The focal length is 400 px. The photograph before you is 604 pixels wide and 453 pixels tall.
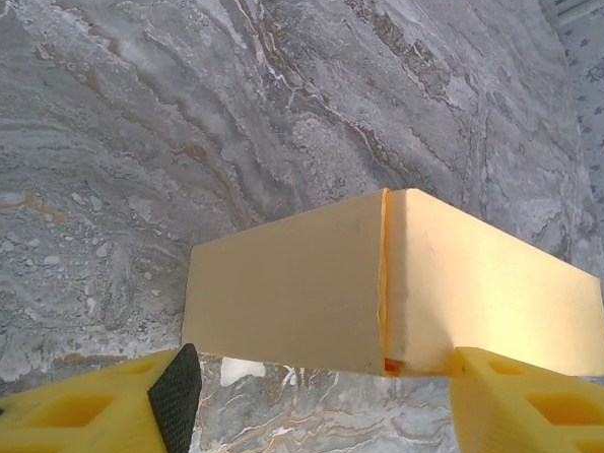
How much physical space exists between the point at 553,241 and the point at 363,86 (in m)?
0.311

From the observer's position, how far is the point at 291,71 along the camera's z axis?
0.214 m

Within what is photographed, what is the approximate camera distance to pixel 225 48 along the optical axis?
189 mm

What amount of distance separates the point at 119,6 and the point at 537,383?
18.7cm

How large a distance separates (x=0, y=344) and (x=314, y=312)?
97 millimetres

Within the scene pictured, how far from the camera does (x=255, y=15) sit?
0.669 ft

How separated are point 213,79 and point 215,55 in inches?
0.51

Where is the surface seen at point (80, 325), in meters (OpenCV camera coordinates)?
(-0.074, 0.033, 0.135)

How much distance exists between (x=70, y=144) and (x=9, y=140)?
0.017m

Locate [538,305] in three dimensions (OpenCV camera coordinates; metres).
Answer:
(0.076, 0.025, 0.126)

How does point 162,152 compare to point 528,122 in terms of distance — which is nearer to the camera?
point 162,152

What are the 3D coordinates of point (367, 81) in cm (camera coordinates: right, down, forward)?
(4.3, -9.4, 25.6)

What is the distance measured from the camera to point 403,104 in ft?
0.914

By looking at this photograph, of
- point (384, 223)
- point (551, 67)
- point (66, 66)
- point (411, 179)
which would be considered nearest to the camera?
point (384, 223)

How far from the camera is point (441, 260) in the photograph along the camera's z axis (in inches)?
3.63

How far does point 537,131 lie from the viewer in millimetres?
446

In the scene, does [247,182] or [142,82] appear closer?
[142,82]

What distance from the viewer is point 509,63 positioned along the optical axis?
42.3cm

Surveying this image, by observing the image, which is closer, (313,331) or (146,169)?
(313,331)

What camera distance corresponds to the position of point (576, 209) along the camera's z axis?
492 mm

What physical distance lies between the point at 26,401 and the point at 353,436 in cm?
17.1

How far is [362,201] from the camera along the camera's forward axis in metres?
0.092

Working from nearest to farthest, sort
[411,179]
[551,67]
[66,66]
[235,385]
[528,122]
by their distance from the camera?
[66,66] < [235,385] < [411,179] < [528,122] < [551,67]
